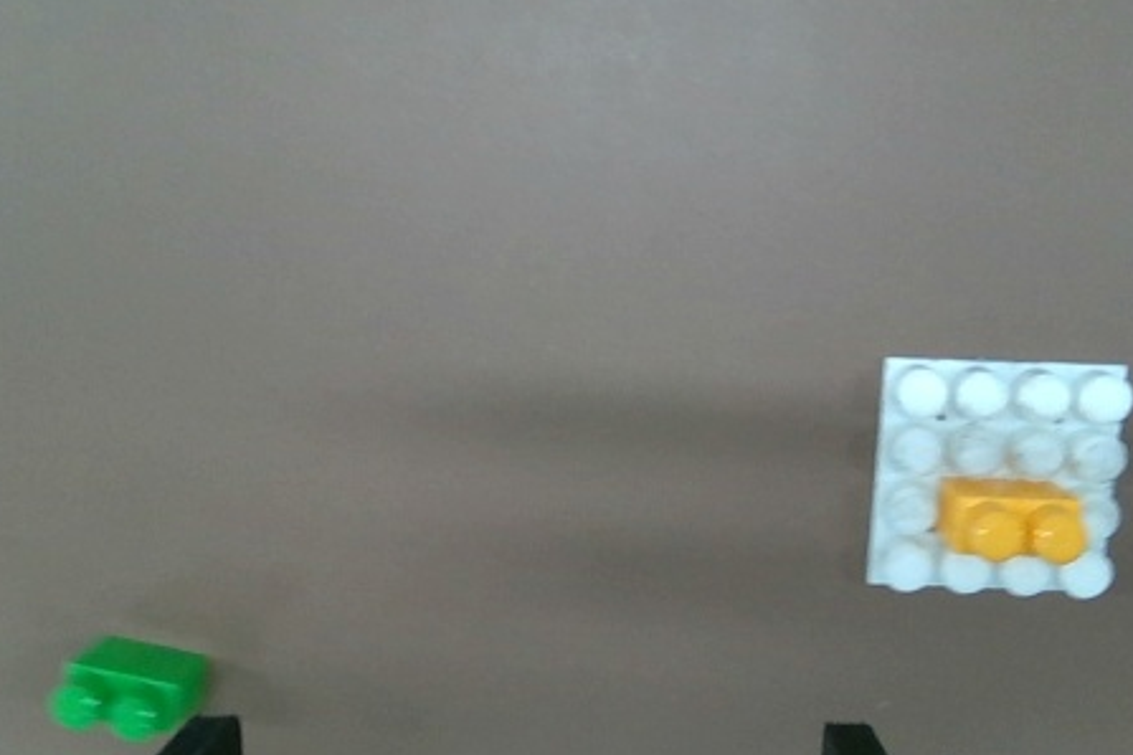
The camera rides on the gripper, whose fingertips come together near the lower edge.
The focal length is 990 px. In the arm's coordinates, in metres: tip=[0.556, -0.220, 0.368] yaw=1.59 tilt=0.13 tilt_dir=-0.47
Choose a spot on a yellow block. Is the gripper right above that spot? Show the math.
Yellow block: pixel (992, 518)
Spot straight below the gripper: (619, 348)
Offset right in the picture: about 0.184 m
Offset up in the picture: about -0.078 m
Picture right, in the arm's axes = (cos(yaw), sin(yaw)) = (cos(1.59), sin(1.59)) = (-0.019, 1.000)
Picture up, in the arm's axes = (-sin(yaw), cos(yaw)) = (-1.000, -0.019)
Move = offset right * picture right + offset up * picture up = 0.184 * (-0.019, 1.000) + (-0.078) * (-1.000, -0.019) = (0.075, 0.185) m
Goal = tip + move = (0.556, -0.220) + (0.075, 0.185) = (0.631, -0.035) m
Distance to move = sqrt(0.075^2 + 0.185^2) = 0.200 m
Lined up (within 0.02 m)? 0.200 >= 0.02, so no
